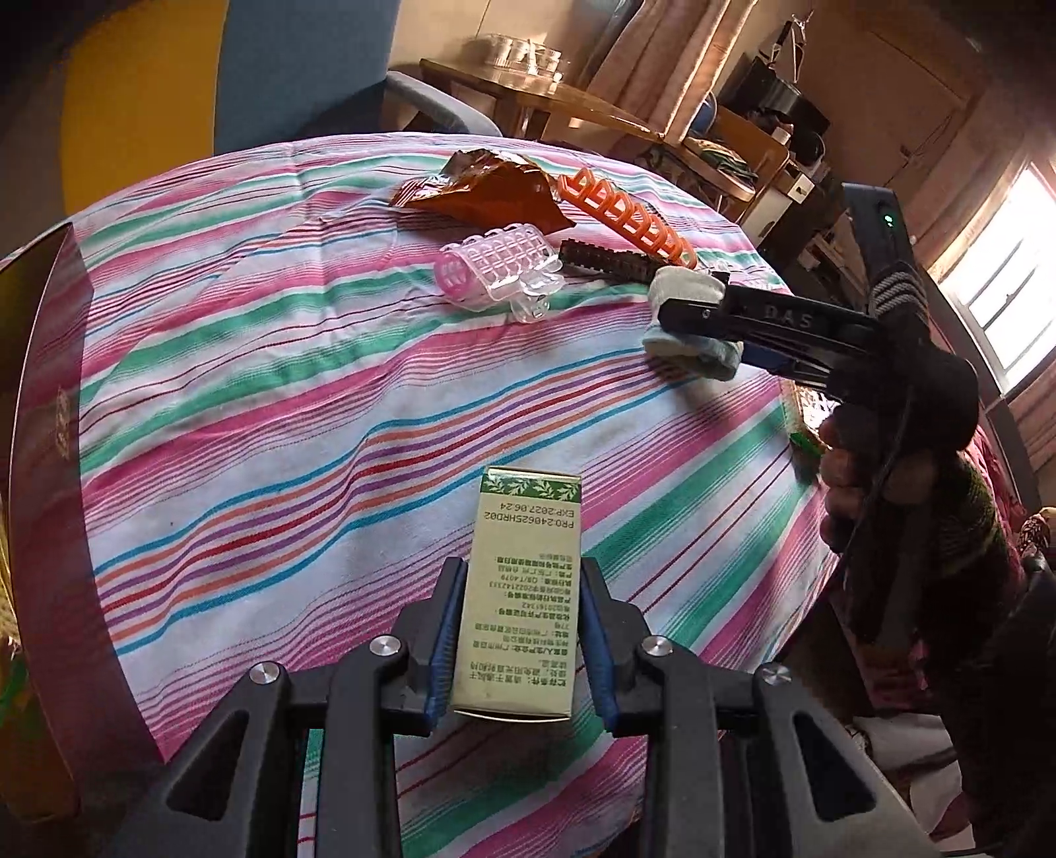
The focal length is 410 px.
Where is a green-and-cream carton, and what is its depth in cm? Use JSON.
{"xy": [525, 594], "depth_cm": 10.0}
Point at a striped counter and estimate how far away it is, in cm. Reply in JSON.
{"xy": [264, 410], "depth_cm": 13.8}
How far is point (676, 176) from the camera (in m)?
1.22
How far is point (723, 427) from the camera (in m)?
0.22
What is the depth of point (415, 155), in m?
0.29
